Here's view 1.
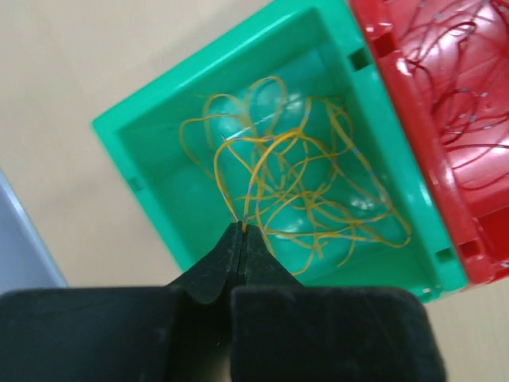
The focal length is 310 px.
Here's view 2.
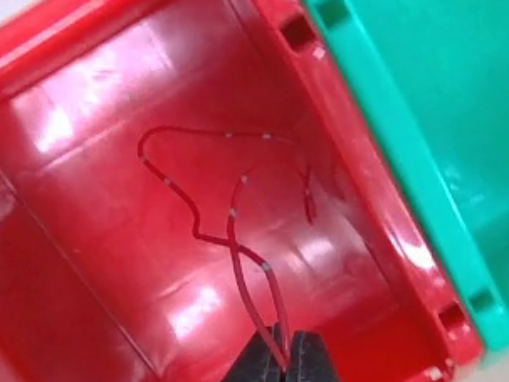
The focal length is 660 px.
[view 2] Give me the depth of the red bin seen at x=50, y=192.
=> 0.241 m
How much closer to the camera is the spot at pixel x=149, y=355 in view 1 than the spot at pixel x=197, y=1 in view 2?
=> 0.201 m
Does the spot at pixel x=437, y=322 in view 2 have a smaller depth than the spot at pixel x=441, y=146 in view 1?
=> No
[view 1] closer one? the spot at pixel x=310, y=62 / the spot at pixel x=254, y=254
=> The spot at pixel x=254, y=254
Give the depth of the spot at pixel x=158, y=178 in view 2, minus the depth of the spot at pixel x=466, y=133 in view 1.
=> 0.061 m
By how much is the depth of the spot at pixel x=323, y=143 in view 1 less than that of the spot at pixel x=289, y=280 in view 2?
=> 0.056 m
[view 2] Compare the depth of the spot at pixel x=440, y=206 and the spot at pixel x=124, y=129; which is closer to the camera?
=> The spot at pixel x=440, y=206
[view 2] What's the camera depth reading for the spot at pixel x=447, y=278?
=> 0.181 m
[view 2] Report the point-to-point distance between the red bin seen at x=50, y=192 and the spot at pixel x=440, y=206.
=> 0.139 m
